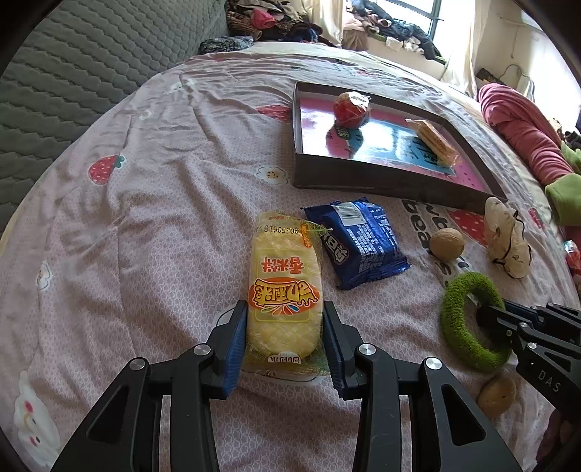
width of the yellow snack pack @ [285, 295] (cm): 3.8
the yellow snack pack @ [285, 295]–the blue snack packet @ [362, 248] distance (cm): 6.4
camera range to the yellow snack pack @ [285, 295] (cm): 11.3
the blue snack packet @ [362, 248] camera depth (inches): 5.7
